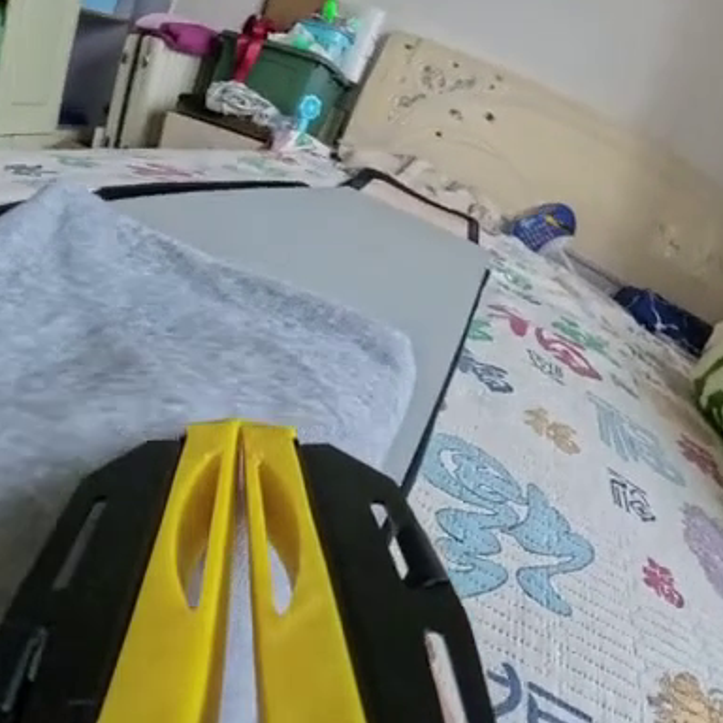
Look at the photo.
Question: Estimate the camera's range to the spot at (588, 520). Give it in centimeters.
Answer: 53.3

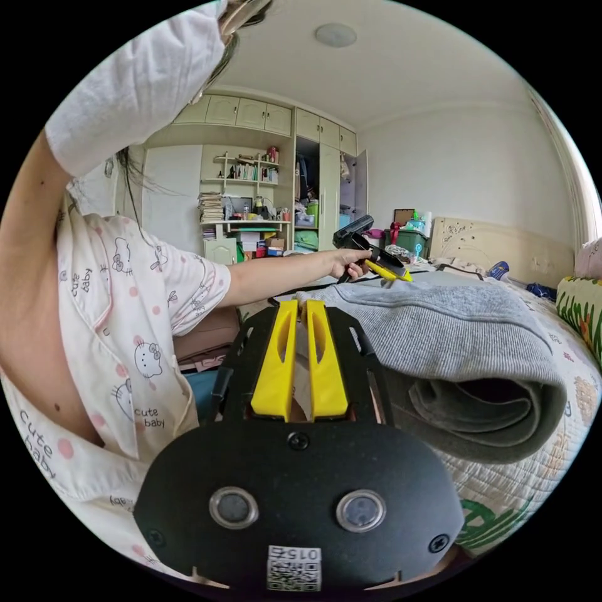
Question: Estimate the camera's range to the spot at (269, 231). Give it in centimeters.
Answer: 316.6

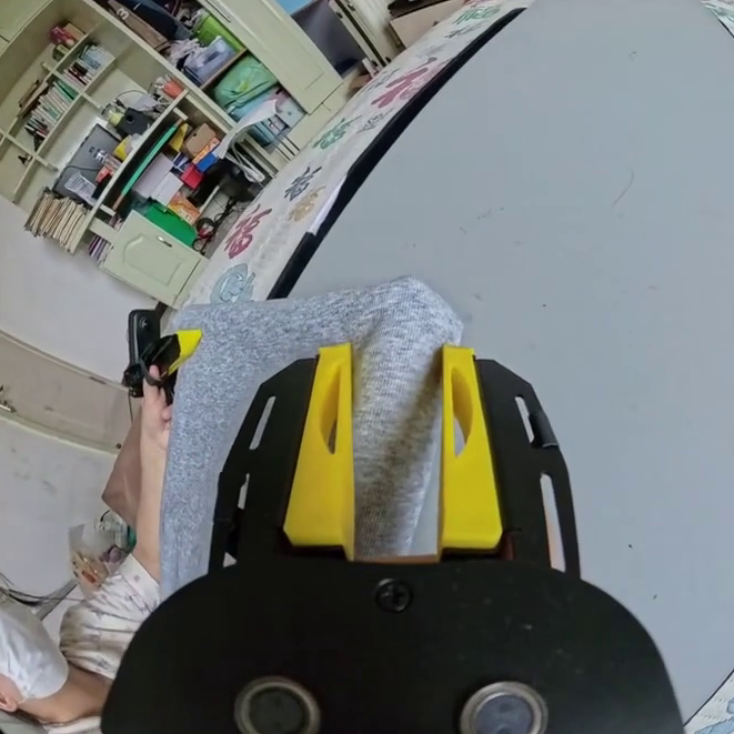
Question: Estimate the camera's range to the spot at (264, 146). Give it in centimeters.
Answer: 227.0

